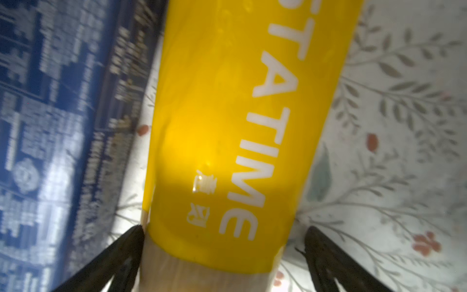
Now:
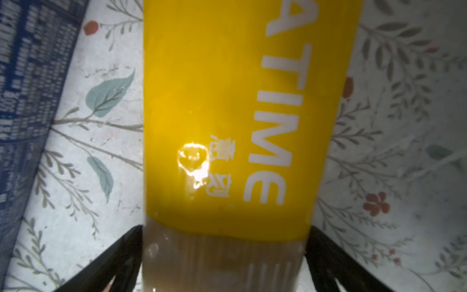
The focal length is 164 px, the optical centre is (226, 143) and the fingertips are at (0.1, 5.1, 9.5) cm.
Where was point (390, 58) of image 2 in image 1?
[407, 111]
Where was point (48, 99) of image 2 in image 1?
[115, 194]
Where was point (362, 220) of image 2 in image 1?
[414, 261]
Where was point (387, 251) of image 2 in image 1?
[448, 290]
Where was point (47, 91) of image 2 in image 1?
[113, 188]
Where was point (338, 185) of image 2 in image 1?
[382, 230]
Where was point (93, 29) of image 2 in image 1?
[144, 130]
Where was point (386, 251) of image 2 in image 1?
[448, 290]
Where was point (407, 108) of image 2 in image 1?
[435, 151]
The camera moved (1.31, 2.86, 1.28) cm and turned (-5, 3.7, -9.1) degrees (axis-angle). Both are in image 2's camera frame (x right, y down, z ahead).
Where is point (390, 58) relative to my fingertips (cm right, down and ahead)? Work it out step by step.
Match in image 1: (407, 111)
Lens distortion: small
Without the rotation = (407, 111) rotated by (5, -3.7, 9.1) degrees = (391, 126)
Parallax in y = 126 - 58 = 68 px
Pixels from centre = 126 - 143 = -17 px
Depth = (focal length * move down - pixels from centre * move ahead) / parallax = (164 * 2.86 - (-17) * 1.28) / 68 = (469.04 - (-21.76)) / 68 = 490.8 / 68 = 7.2 cm
Right of the camera ~ 7.2 cm
Down from the camera ~ -3.5 cm
From the fingertips = (right, down, depth) - fingertips = (7.2, -3.5, 7.2) - (0.1, 5.1, 9.5) = (7.1, -8.6, -2.3) cm
Would the fingertips close on that exact spot? no
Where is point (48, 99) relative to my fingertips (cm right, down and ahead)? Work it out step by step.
Match in image 1: (115, 194)
Lens distortion: small, but non-square pixels can throw off triangulation
Depth ~ 8.1 cm
Right of the camera ~ -8.9 cm
Down from the camera ~ -2.0 cm
From the fingertips = (right, down, depth) - fingertips = (-8.9, -2.0, 8.1) - (0.1, 5.1, 9.5) = (-9.0, -7.1, -1.4) cm
Would the fingertips close on that exact spot? no
